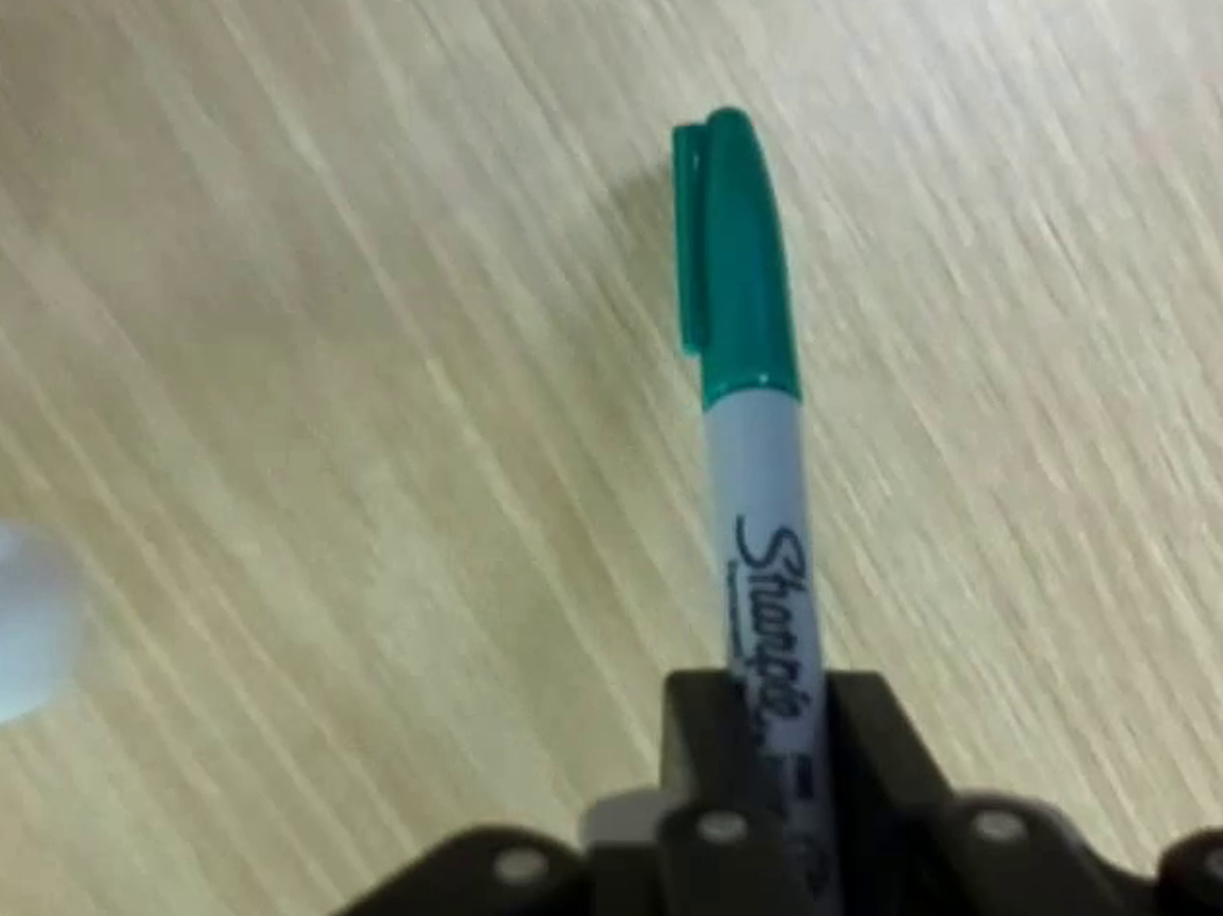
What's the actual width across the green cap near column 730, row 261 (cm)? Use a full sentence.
The estimated width of the green cap near column 730, row 261 is 1.4 centimetres.
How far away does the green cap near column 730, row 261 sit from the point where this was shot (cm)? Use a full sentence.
The camera is separated from the green cap near column 730, row 261 by 18.6 centimetres.
